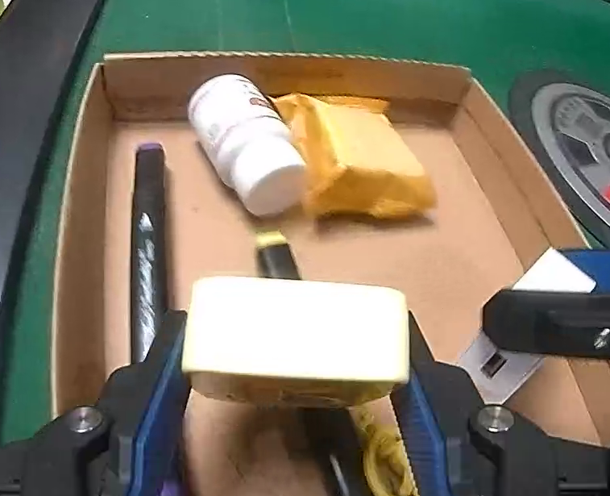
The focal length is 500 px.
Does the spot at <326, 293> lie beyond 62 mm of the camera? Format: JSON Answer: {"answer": true}
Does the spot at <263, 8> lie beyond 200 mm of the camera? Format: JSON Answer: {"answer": true}
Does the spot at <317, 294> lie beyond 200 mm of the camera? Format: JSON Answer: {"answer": false}
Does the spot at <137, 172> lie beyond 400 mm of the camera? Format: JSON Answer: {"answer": false}
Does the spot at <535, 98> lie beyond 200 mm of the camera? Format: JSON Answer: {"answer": true}
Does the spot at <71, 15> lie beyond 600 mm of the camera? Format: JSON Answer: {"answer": false}
